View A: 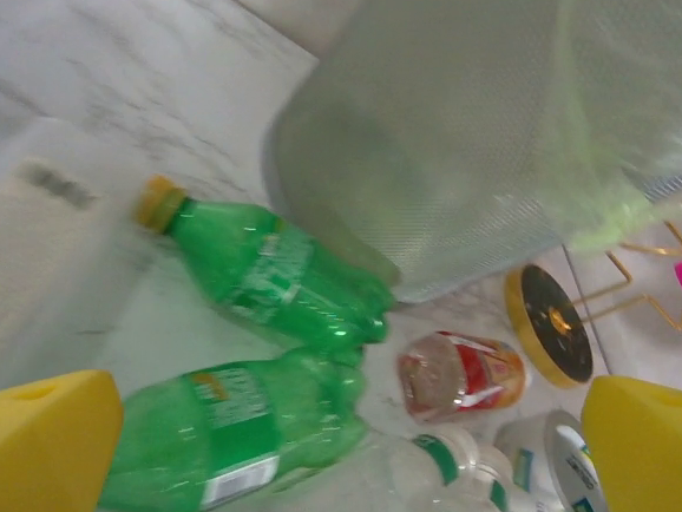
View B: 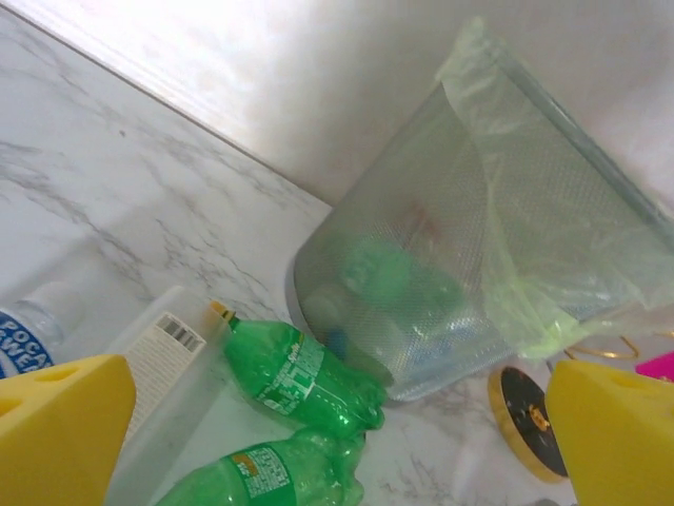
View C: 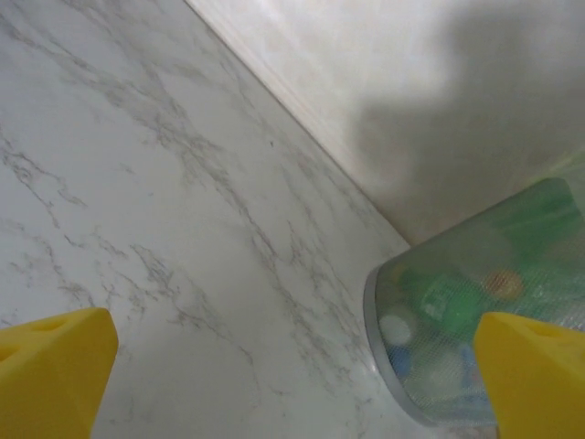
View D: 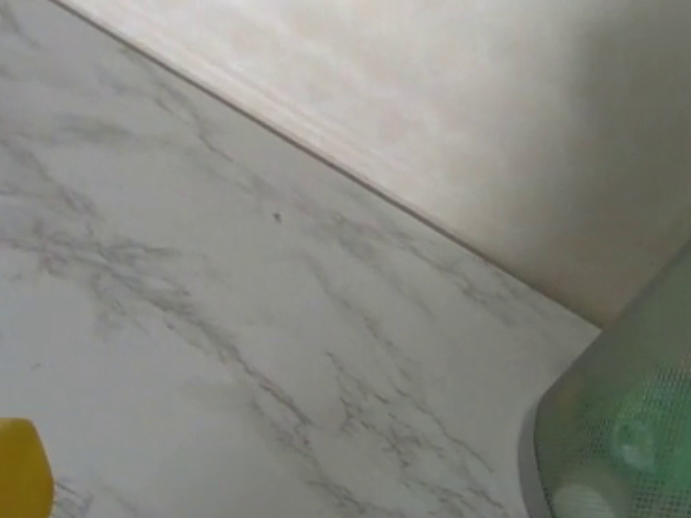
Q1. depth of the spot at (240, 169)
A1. 20.8 inches

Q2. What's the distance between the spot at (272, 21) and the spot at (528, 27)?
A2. 7.2 inches

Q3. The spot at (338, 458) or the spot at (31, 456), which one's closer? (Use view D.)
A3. the spot at (31, 456)

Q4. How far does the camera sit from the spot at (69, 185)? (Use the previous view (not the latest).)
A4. 9.8 inches

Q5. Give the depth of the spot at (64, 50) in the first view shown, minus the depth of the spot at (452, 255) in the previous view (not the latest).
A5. -3.8 inches

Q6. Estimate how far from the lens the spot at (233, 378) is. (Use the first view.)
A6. 8.0 inches

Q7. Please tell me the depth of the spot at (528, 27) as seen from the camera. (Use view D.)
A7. 19.6 inches

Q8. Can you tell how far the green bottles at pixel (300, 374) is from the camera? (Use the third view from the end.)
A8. 11.7 inches

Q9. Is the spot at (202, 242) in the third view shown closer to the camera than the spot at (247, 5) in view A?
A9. yes

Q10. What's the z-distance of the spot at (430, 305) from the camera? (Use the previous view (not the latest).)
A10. 14.6 inches

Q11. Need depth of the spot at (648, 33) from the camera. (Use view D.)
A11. 19.0 inches

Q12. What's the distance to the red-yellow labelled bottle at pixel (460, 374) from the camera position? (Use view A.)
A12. 12.3 inches

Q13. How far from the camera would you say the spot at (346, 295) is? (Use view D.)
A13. 19.3 inches

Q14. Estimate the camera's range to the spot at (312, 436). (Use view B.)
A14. 11.1 inches

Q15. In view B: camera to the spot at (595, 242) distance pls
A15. 9.6 inches

